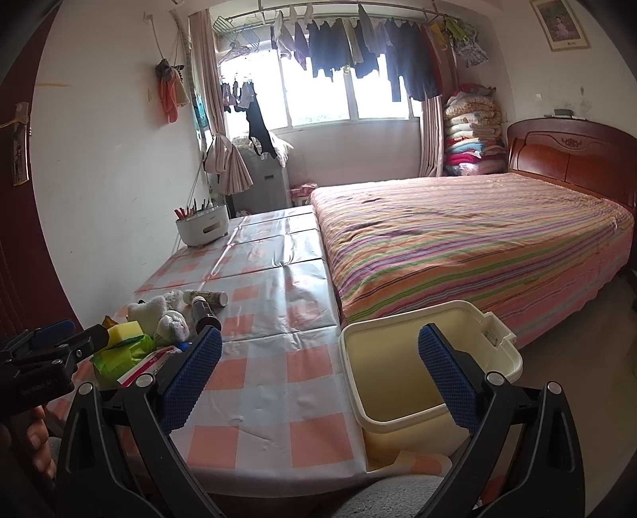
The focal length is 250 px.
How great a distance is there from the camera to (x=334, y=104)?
97.91 inches

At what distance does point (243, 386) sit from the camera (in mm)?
266

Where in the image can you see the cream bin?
(430,375)

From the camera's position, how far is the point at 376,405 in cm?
36.3

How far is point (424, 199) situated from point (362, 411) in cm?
100.7

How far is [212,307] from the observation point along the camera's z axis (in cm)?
44.8

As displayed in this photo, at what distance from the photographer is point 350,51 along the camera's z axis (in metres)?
1.66

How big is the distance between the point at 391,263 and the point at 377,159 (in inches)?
103.09

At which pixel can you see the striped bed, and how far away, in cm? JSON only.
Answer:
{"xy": [478, 239], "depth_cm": 53.0}

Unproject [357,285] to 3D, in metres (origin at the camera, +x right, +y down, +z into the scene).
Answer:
(0.073, 0.049, 0.479)

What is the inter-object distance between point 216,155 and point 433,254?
1.75 metres

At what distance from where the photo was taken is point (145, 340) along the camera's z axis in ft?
0.98

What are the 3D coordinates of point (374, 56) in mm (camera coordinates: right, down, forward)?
(516, -1940, 1675)

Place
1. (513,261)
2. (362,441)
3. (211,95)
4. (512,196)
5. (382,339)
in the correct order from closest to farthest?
(362,441), (382,339), (513,261), (512,196), (211,95)

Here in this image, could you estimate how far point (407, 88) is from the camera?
6.562 ft

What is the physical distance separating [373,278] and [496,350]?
0.27 m

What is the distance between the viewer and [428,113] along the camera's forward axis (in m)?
2.35

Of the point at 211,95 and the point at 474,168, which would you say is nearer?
the point at 211,95
